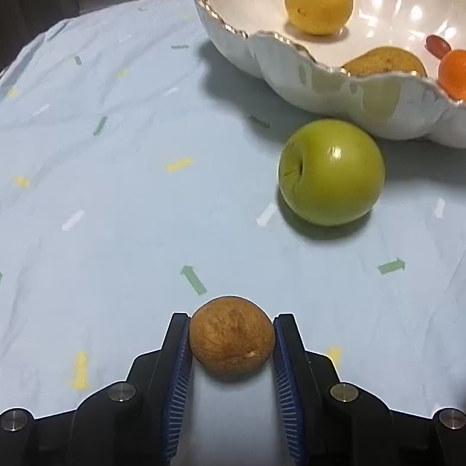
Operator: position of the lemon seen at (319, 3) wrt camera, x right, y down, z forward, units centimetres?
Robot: (6.7, -17.5, 23.1)
